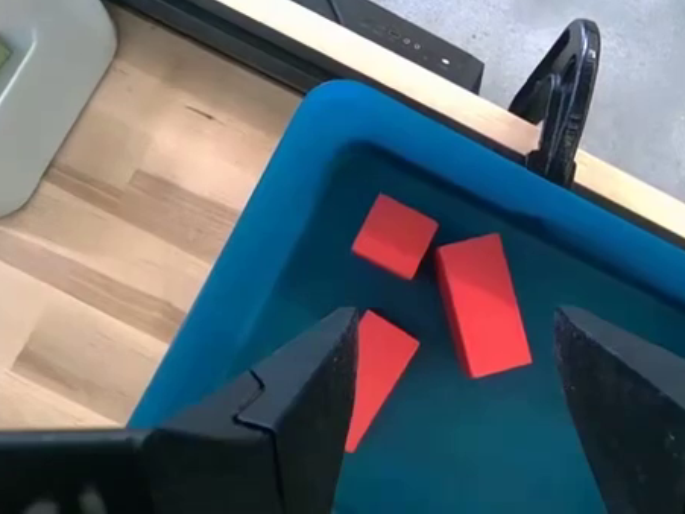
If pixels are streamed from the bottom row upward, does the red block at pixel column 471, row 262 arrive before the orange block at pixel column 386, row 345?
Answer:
no
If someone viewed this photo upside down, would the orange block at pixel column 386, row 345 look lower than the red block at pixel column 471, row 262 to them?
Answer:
no
